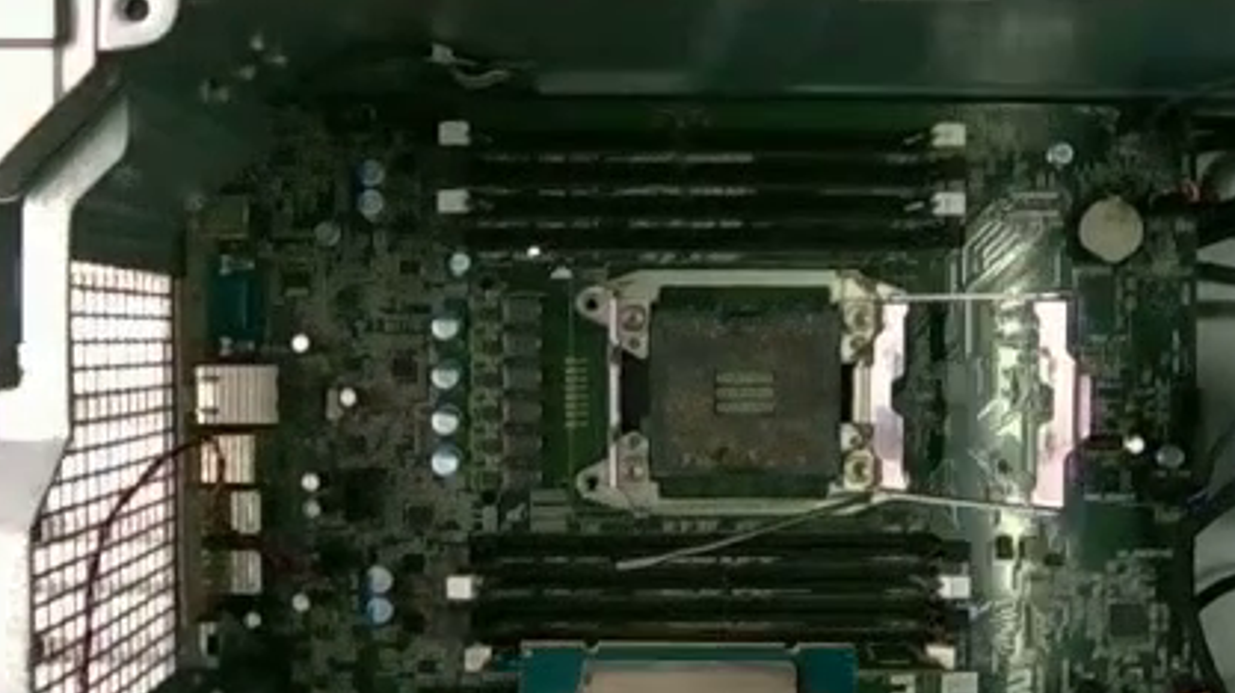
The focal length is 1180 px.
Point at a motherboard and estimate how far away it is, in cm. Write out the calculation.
Position in the image: (724, 445)
Edge pixels: (205, 551), (1164, 563)
Span in pixels = √((1164 - 205)² + (563 - 551)²) = 959 px
True span ≈ 29.7 cm
Distance from the camera = focal length × true span / span in pixels = 1180 × 29.7 / 959 = 36.5 cm
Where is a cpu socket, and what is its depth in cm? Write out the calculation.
Position in the image: (750, 377)
Edge pixels: (611, 392), (892, 392)
Span in pixels = 892 - 611 = 281 px
True span ≈ 8.6 cm
Distance from the camera = focal length × true span / span in pixels = 1180 × 8.6 / 281 = 36.1 cm
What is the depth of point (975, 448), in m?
0.368
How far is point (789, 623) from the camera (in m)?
0.364
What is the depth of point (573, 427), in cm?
36.6
